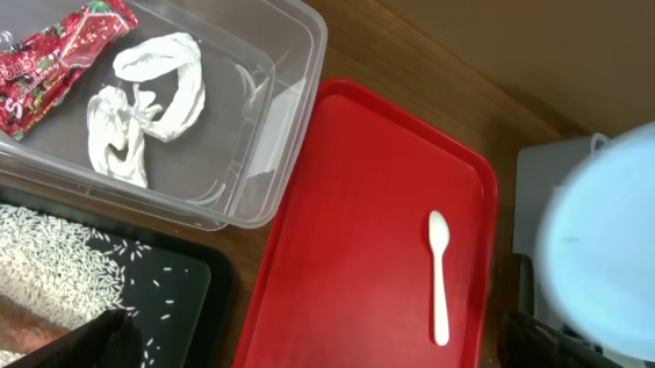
Going by the picture from the wrist, should the gripper shift up or shift down to point at the red plastic tray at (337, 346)?
Down
Say whether the spoon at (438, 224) is less than 0.22 m from the pincer tips. Reply YES or NO.
NO
Is the target, the red wrapper, left or right of where the fingers are?
Left
Depth reading at the red wrapper?
0.274 m
Tell me if the red plastic tray is further right than the fingers. Reply YES or NO.
YES
